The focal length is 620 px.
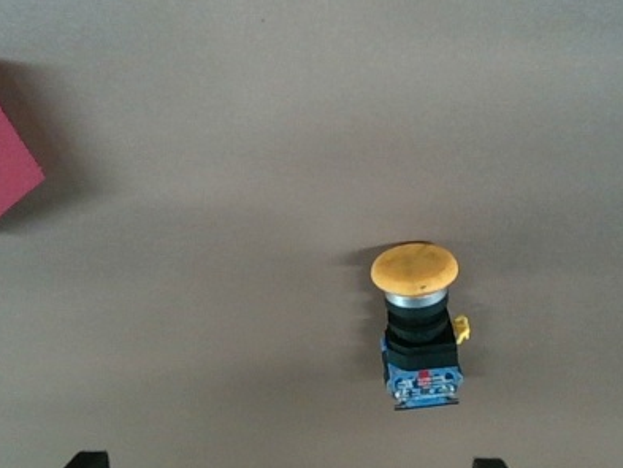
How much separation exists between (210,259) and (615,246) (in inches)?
7.64

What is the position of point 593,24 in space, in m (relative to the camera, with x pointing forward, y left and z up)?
(0.246, -0.114, 0.084)

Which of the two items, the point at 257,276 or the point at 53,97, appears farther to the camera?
the point at 257,276

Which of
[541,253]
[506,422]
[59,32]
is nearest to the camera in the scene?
[59,32]

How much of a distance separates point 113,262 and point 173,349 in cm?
5.6

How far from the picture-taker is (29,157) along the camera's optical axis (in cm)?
27.3

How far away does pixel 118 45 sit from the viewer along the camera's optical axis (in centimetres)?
25.6

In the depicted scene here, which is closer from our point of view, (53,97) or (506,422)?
(53,97)

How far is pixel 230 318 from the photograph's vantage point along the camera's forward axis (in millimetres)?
311

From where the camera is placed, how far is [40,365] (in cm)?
32.8

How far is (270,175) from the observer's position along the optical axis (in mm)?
278

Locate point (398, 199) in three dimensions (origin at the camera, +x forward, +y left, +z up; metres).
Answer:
(0.281, -0.040, 0.016)

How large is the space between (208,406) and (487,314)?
6.22 inches

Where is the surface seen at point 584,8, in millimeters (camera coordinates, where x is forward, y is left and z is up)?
(244, -109, 90)

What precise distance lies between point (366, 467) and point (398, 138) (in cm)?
19.5

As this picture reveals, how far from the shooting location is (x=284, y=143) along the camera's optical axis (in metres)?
0.27

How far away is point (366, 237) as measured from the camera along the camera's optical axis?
290mm

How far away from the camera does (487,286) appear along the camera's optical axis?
0.980ft

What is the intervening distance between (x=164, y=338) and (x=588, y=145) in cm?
22.4

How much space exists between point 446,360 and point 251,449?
0.13 metres

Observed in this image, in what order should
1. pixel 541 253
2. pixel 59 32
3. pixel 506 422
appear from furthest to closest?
pixel 506 422
pixel 541 253
pixel 59 32

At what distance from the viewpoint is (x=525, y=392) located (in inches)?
12.80

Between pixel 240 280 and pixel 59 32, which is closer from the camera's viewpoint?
pixel 59 32
